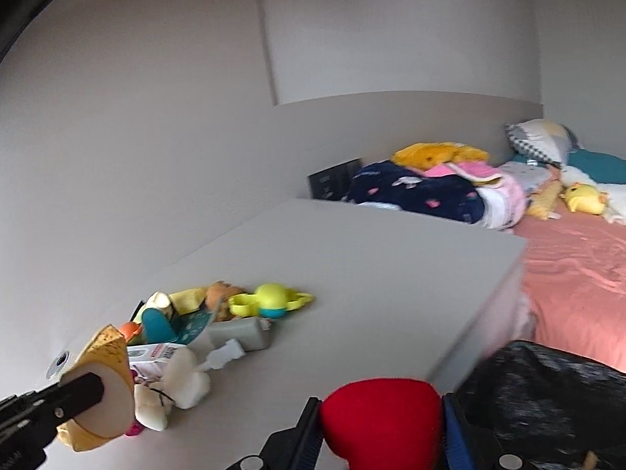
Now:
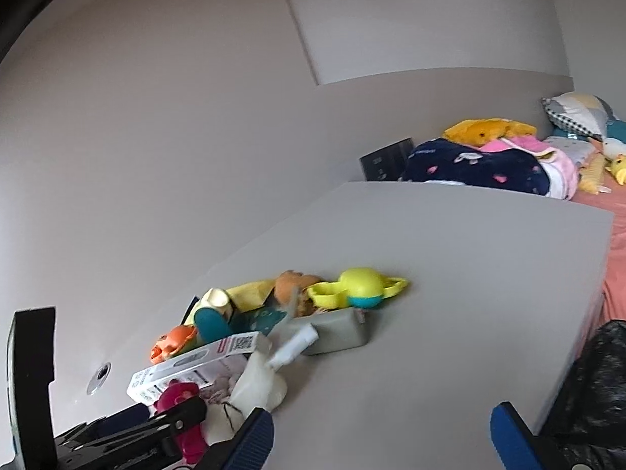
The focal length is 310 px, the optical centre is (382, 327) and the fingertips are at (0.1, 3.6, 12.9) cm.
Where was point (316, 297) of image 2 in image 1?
[233, 306]
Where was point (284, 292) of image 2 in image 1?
[213, 300]
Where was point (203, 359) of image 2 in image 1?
[142, 357]
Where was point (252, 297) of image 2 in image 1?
[189, 302]
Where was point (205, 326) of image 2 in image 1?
[149, 324]
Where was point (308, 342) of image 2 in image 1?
[221, 342]
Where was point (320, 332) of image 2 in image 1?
[231, 336]
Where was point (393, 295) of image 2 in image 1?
[296, 308]
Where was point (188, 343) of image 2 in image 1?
[134, 337]
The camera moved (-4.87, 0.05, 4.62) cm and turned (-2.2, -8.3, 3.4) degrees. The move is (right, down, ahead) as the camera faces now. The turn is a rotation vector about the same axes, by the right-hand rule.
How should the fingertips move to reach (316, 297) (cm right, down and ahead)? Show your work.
Same point in image 1: (233, 306)
Lens distortion: too large to triangulate
Depth by eye ≈ 23.1 cm
Right of the camera = (x - centre x) * depth / focal length = (316 - 382) * 23.1 / 310 = -4.9 cm
Down from the camera = (y - centre y) * depth / focal length = (297 - 327) * 23.1 / 310 = -2.2 cm
From the fingertips = (right, down, depth) - fingertips = (-4.9, -2.2, 23.1) - (0.1, 3.6, 12.9) = (-5.0, -5.8, 10.2) cm
Would closing now pinch that exact spot? no
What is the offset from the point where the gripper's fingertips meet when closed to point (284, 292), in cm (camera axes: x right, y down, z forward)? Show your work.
Same point in image 1: (213, 300)
Lens distortion: too large to triangulate
Depth by eye ≈ 27.4 cm
Right of the camera ≈ -9.0 cm
Down from the camera ≈ -3.2 cm
From the fingertips = (right, down, depth) - fingertips = (-9.0, -3.2, 27.4) - (0.1, 3.6, 12.9) = (-9.1, -6.8, 14.5) cm
Would closing now pinch that exact spot? no
